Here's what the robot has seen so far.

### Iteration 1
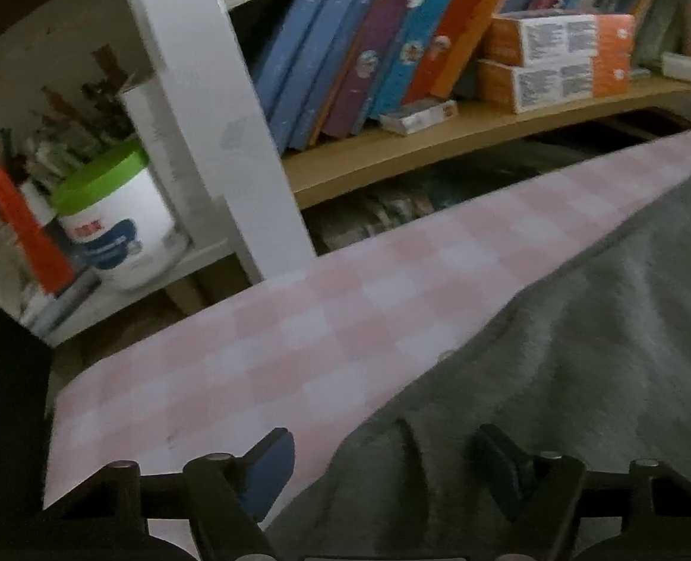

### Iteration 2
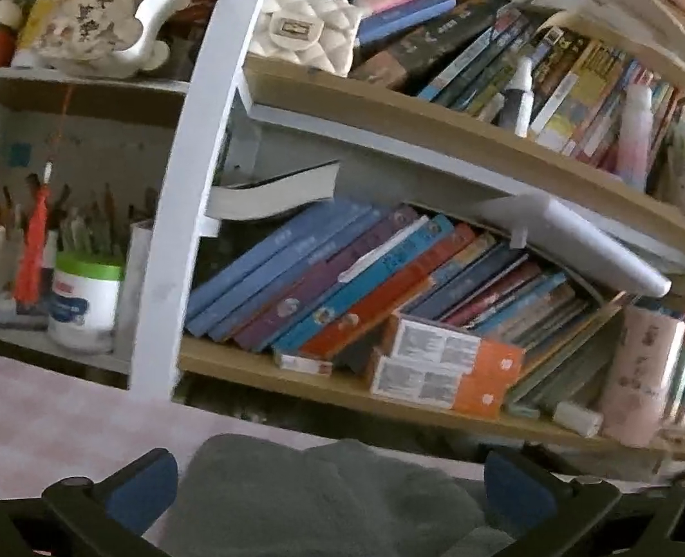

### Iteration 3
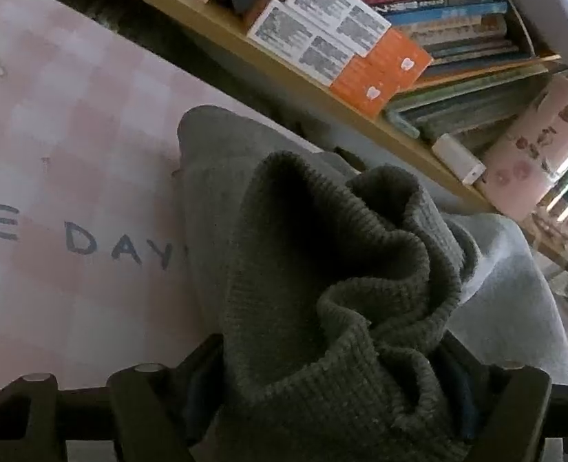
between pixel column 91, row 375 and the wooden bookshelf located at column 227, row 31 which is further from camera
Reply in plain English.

The wooden bookshelf located at column 227, row 31 is the farther one.

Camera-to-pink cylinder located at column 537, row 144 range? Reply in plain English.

Around 0.496 metres.

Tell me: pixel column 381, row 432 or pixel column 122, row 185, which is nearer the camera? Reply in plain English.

Pixel column 381, row 432 is in front.

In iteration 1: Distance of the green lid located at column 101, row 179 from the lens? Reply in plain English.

Somewhere near 0.285 metres.

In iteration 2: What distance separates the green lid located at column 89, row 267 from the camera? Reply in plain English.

Depth: 0.456 metres.

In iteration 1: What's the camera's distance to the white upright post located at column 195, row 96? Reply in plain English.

Depth: 0.221 metres.

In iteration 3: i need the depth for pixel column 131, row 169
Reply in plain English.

It's 0.237 metres away.

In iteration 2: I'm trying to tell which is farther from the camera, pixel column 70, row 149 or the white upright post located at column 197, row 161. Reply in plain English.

Pixel column 70, row 149.

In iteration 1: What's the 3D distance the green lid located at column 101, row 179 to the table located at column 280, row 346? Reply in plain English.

Approximately 0.187 metres.

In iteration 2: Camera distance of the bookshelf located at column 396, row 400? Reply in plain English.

Somewhere near 0.464 metres.

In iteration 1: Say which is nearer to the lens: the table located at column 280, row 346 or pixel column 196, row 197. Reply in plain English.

The table located at column 280, row 346 is closest.

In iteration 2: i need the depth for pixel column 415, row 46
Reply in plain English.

Its depth is about 0.493 metres.

